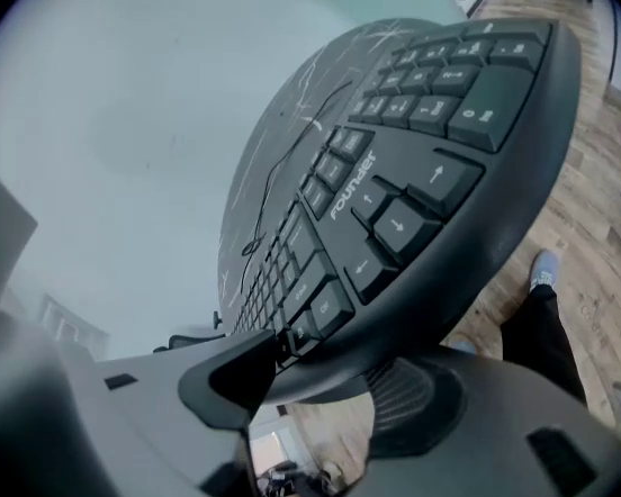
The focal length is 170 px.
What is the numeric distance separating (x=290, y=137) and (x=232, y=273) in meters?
0.341

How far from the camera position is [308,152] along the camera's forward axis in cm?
21.1

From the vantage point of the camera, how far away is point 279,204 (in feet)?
0.824

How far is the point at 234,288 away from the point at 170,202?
588 mm

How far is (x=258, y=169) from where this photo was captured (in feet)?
1.254

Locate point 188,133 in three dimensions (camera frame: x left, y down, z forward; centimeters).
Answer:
(46.7, -43.8, 49.7)

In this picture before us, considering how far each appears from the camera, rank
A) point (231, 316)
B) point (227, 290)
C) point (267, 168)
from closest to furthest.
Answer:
point (267, 168), point (231, 316), point (227, 290)

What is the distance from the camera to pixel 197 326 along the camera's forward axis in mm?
1247

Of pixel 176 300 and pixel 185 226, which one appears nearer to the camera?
pixel 185 226

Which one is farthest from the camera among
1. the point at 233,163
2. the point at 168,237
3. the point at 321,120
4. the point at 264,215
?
the point at 168,237

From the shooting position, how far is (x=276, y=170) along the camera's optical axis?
0.289 meters

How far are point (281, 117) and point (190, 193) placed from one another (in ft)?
1.824

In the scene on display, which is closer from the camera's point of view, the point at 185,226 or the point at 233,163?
the point at 233,163

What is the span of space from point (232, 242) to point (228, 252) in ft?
0.134

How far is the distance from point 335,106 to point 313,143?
5.8cm

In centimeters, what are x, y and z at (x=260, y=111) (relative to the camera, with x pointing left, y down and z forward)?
(19.9, -53.3, 54.8)

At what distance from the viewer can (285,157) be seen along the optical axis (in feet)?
0.879

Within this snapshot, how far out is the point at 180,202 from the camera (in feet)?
2.119

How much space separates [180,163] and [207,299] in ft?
2.993

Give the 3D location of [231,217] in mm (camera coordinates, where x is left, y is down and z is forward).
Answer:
(262, -102, 529)

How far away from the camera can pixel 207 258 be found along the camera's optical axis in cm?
88.4

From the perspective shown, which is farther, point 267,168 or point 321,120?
point 267,168

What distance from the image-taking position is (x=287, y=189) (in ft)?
0.785
